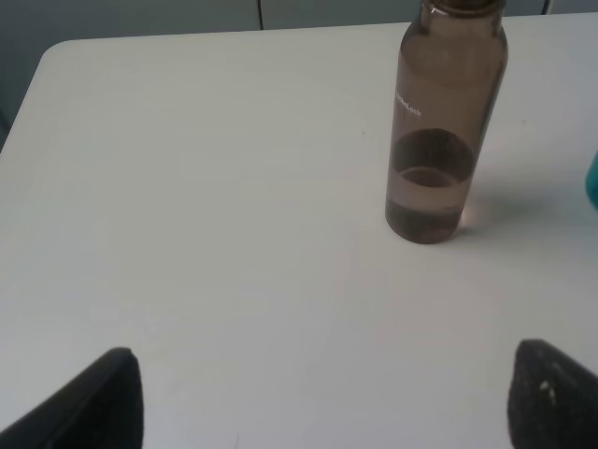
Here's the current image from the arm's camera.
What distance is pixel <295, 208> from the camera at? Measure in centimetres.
Around 48.6 cm.
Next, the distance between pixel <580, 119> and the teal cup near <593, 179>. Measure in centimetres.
Around 9.5 cm.
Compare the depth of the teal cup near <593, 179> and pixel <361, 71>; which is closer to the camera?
The teal cup near <593, 179>.
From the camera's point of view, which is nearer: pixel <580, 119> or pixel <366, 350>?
Pixel <366, 350>.
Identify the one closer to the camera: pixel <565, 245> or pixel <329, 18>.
Pixel <565, 245>.
